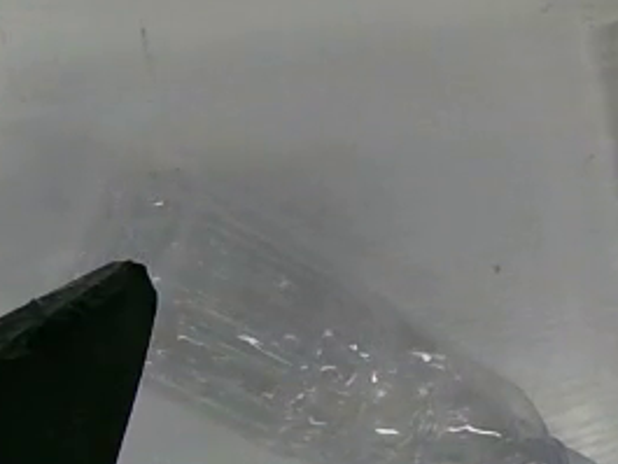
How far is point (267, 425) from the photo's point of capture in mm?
344

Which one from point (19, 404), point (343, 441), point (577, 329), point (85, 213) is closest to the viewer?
point (19, 404)

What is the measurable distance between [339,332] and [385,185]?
58 mm

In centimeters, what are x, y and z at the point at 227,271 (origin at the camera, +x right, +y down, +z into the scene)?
(-2.8, 1.4, 33.5)

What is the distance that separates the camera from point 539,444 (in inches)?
13.69

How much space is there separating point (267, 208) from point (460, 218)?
0.08 meters

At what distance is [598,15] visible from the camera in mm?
373

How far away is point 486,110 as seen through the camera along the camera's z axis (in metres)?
0.36

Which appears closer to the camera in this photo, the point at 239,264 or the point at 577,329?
the point at 239,264

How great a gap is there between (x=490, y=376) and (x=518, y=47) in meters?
0.13

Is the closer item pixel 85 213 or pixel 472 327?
pixel 85 213

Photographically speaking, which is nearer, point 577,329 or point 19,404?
point 19,404

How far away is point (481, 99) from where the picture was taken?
0.36 m

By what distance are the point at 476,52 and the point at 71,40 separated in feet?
0.50

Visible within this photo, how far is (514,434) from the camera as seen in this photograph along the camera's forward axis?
1.158ft

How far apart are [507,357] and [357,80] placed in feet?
0.42

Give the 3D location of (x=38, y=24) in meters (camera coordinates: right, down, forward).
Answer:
(-0.088, -0.069, 0.312)

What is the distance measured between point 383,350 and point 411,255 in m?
0.04

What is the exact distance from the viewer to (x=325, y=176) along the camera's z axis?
0.34m

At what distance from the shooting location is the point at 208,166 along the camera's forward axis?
0.33 m

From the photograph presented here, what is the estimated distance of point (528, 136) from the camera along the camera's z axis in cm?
36.7

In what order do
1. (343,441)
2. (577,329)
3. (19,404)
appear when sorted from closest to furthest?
(19,404) < (343,441) < (577,329)

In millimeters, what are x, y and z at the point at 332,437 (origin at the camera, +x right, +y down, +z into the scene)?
(10, 77, 352)
